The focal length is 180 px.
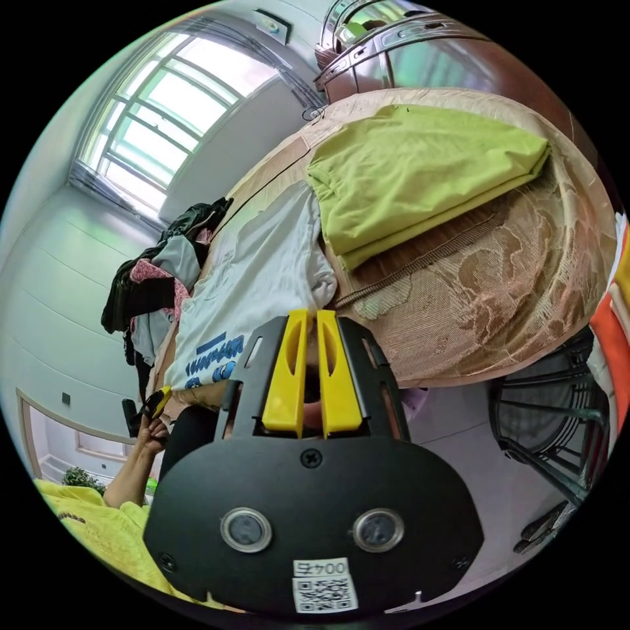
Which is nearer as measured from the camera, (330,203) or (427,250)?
(427,250)

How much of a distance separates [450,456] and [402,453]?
28.05 inches

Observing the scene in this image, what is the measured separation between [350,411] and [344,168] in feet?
1.178

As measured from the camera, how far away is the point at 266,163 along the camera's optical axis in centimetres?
100.4

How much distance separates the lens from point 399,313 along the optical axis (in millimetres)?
170

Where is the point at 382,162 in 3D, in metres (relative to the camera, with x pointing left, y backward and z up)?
(-0.104, -0.207, 0.237)

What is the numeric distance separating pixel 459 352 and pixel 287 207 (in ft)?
1.297

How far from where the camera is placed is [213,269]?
23.51 inches

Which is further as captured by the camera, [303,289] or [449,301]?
[303,289]

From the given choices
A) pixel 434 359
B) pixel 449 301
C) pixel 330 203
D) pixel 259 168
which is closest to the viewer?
pixel 449 301

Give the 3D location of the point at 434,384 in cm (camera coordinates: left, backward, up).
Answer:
(-16.5, -20.9, -9.0)

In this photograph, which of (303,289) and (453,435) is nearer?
(303,289)

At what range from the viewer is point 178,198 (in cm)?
179.7

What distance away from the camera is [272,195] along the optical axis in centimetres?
55.7

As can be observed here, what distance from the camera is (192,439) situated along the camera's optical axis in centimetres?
33.0

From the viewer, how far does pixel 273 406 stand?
6.4 cm

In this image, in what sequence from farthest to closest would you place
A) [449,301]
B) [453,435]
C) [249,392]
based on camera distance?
[453,435] → [449,301] → [249,392]

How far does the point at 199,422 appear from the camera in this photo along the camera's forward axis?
376 mm

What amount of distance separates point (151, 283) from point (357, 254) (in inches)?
39.17

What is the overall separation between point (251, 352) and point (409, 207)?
192 mm

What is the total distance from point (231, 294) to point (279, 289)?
171 mm

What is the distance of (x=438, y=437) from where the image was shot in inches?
18.31

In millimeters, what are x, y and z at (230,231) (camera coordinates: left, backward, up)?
(360, -691, 376)
